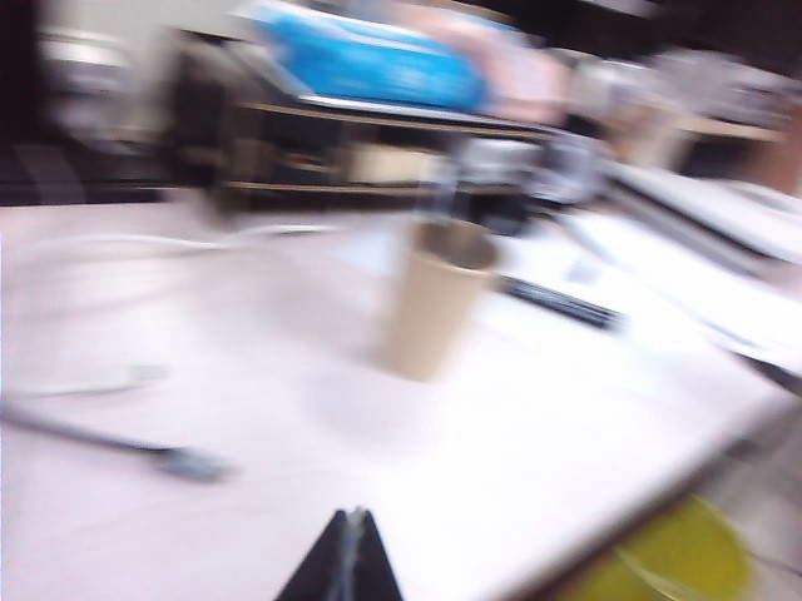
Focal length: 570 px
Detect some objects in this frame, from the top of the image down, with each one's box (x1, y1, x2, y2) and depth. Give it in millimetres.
1. blue plastic package: [248, 1, 487, 111], 458 mm
2. brown cup: [386, 219, 497, 379], 369 mm
3. white cable: [6, 364, 169, 398], 308 mm
4. gray cable: [0, 399, 228, 482], 269 mm

